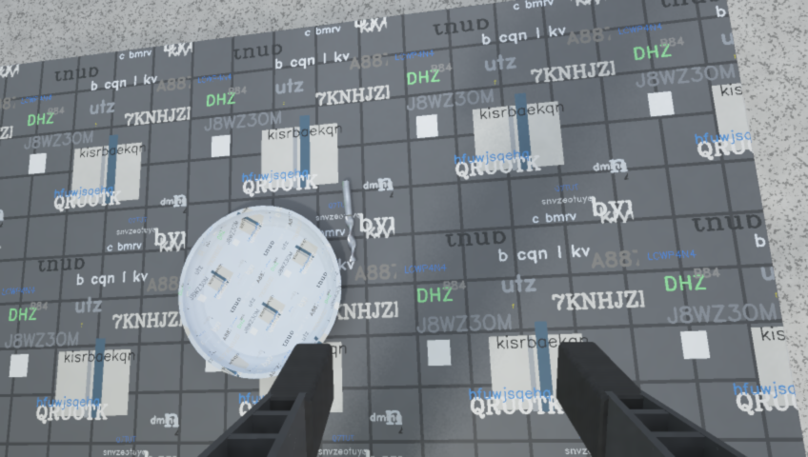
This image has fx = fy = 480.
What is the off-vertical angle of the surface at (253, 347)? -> 90°
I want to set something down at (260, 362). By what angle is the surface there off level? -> 33°
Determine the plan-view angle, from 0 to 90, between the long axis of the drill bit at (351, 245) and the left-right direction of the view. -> 83°
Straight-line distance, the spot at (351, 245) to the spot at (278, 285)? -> 7.5 centimeters
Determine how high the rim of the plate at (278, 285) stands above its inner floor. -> 1.3 centimeters
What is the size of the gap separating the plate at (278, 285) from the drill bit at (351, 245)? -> 1.2 centimeters
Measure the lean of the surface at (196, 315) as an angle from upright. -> 52°
